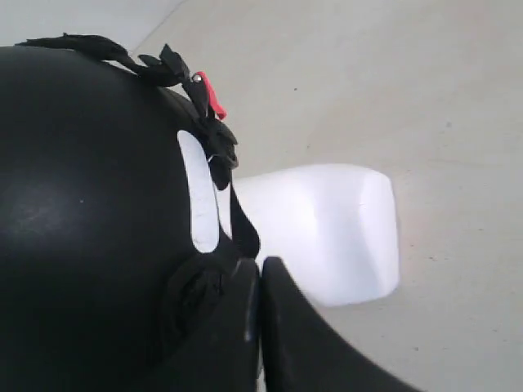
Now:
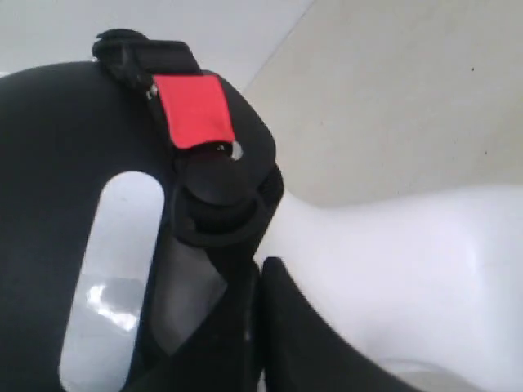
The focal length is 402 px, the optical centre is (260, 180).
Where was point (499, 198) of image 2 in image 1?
[328, 170]
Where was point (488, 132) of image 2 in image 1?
[316, 129]
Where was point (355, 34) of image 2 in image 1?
[211, 48]
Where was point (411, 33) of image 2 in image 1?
[258, 52]
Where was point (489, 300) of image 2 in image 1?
[325, 238]
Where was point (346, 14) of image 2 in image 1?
[201, 30]
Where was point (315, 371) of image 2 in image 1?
on the gripper
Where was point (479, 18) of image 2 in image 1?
[307, 47]
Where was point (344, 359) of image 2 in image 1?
on the gripper
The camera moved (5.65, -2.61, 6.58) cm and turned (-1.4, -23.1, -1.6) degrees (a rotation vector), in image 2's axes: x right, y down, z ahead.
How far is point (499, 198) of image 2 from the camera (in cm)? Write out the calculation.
In image 1: (328, 170)
Lens distortion: small
Corrected for the turn = (328, 170) rotated by (1.4, 23.1, 1.6) degrees = (519, 162)
Shift in y = 162 − 198 = -36 px
Pixels from centre = 162 − 180 = -18 px
Depth = (focal length × move down − pixels from centre × move ahead) ÷ shift = (402 × (-2.61) − (-18) × 6.58) ÷ (-36) = (-1049.22 − (-118.44)) ÷ (-36) = -930.78 ÷ (-36) = 25.9 cm
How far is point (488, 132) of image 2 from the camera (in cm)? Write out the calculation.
In image 1: (316, 129)
Lens distortion: small
Corrected for the turn = (316, 129) rotated by (1.4, 23.1, 1.6) degrees = (504, 114)
Shift in y = 114 − 132 = -18 px
Pixels from centre = 114 − 180 = -66 px
Depth = (focal length × move down − pixels from centre × move ahead) ÷ shift = (402 × (-2.61) − (-66) × 6.58) ÷ (-18) = (-1049.22 − (-434.28)) ÷ (-18) = -614.94 ÷ (-18) = 34.2 cm
